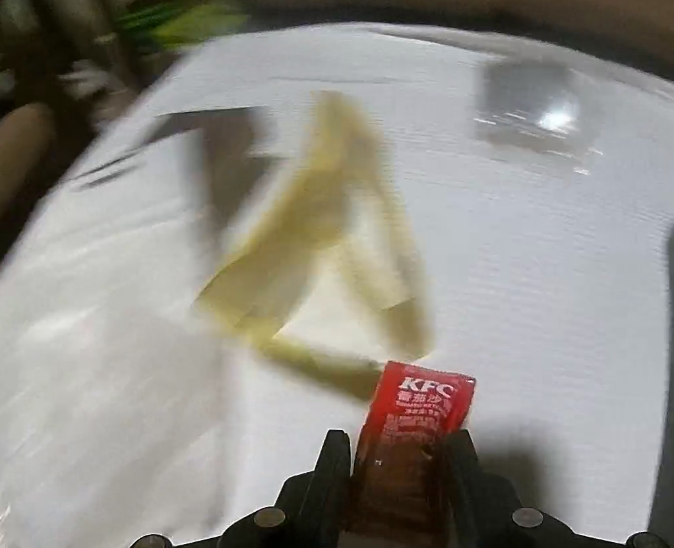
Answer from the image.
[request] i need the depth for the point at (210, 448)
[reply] Looks like 17.4 centimetres.
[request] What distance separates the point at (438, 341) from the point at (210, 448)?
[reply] Somewhere around 12.2 centimetres.
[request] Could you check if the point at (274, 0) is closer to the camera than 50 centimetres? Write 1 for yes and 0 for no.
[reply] 0
